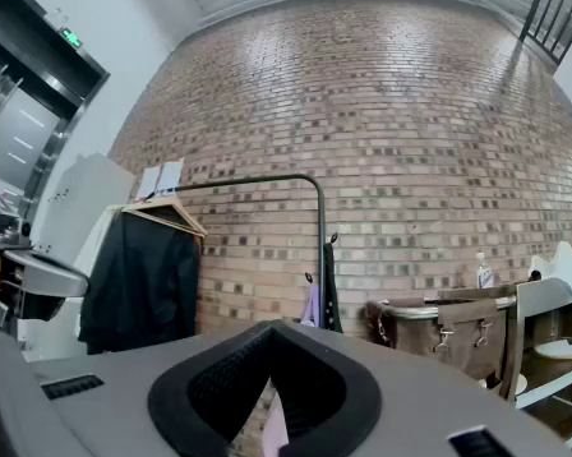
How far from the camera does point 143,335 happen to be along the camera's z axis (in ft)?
2.285

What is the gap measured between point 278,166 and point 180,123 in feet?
3.708

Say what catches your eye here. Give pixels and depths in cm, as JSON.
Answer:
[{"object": "bag", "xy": [308, 308], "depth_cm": 58.2}, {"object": "pole", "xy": [321, 221], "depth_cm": 68.7}]

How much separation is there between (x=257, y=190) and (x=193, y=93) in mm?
1450

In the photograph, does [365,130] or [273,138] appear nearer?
[365,130]

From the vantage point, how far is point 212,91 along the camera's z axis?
1.475 meters

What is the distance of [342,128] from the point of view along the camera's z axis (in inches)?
41.00

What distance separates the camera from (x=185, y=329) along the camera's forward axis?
2.690 feet

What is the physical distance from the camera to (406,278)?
30.07 inches

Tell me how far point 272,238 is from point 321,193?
0.353 m

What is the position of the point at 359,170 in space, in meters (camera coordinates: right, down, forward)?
(0.383, -0.299, 0.948)

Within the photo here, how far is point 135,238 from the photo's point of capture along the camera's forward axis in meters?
0.731

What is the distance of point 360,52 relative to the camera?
4.035ft

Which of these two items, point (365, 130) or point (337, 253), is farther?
point (365, 130)

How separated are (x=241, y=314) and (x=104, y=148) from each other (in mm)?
2565

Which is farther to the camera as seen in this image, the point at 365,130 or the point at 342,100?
the point at 342,100

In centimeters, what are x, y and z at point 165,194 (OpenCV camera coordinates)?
(-69.3, -19.3, 98.2)

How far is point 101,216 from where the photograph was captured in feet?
2.460
